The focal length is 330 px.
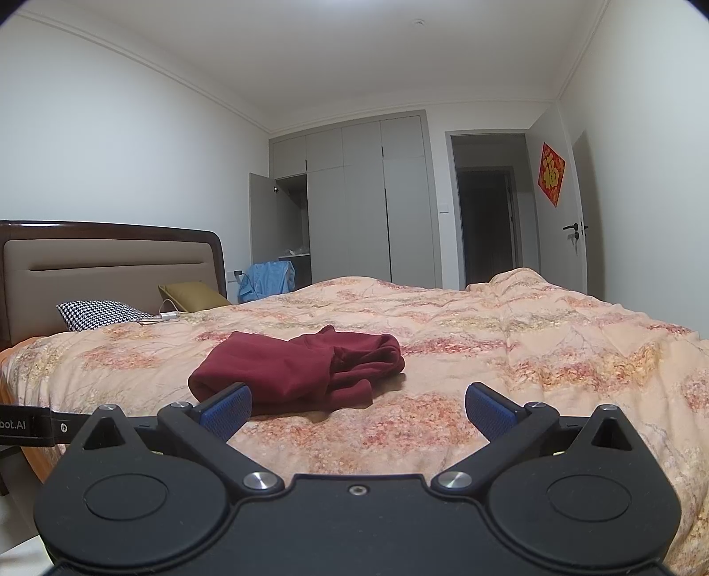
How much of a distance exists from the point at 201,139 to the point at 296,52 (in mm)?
1154

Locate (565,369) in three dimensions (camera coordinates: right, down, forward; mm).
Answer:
(285, 88, 386)

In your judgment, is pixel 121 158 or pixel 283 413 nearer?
pixel 283 413

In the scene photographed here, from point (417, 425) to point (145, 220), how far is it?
8.012ft

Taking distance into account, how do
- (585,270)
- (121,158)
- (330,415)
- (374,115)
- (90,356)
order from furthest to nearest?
(374,115) > (585,270) > (121,158) > (90,356) > (330,415)

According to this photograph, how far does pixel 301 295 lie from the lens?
183.0 centimetres

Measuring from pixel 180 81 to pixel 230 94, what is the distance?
70.9cm

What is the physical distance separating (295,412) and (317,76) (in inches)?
130.86

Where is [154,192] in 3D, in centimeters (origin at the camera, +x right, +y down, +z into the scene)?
(-153.5, -85.2, 205.7)

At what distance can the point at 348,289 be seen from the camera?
6.261ft

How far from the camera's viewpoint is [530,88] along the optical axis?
2570 millimetres

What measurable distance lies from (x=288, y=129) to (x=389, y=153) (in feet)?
4.188

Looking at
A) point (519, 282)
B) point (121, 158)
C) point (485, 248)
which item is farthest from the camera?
point (485, 248)

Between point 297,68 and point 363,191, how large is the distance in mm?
1453

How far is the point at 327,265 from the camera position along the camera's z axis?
11.285 feet

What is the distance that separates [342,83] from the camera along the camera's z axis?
282.2 centimetres

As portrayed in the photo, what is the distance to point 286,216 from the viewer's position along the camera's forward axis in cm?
387.9

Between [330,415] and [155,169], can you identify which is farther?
[155,169]

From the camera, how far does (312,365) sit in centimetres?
36.8

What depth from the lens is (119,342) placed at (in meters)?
0.671

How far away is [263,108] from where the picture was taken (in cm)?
318.5

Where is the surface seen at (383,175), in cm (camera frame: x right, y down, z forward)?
(25.2, -132.0, 319.6)
